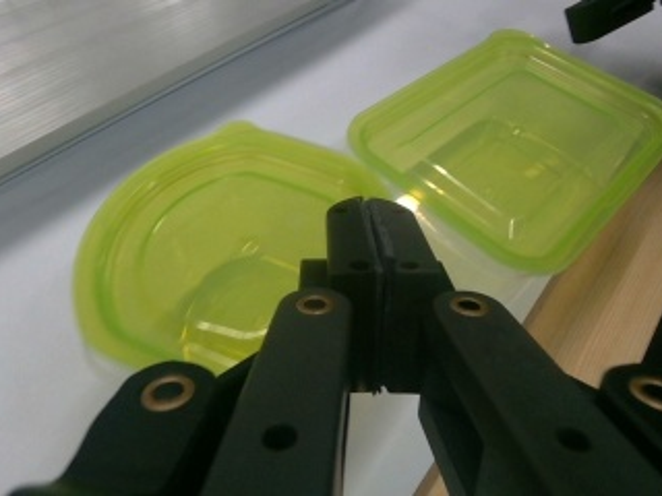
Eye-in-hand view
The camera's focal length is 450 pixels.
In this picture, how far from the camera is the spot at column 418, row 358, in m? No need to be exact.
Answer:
0.09 meters
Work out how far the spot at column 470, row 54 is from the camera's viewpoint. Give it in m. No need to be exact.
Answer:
0.33 meters
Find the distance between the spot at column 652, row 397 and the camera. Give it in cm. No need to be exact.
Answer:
6 centimeters
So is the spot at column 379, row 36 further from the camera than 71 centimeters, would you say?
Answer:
no
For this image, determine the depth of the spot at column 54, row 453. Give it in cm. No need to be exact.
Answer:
16 centimeters
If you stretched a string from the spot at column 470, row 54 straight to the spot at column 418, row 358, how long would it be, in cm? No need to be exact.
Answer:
31 centimeters
